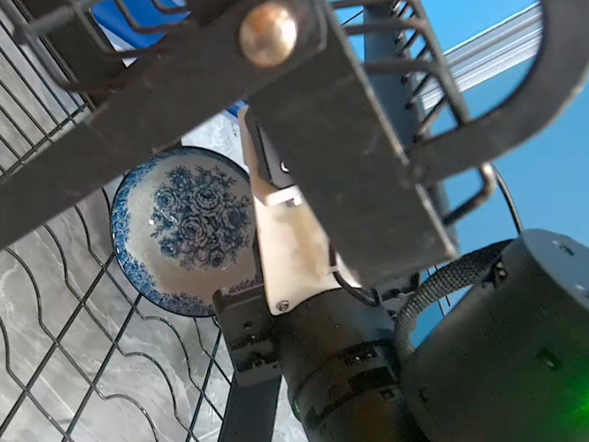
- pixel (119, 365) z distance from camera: 33.2 cm
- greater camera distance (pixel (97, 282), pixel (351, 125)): Pixel (97, 282)
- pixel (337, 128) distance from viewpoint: 8.8 cm
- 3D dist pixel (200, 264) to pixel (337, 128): 29.2 cm
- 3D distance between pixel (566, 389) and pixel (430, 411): 3.8 cm
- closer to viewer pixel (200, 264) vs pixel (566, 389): Pixel (566, 389)
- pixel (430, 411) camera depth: 16.8 cm
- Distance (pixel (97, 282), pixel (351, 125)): 30.1 cm
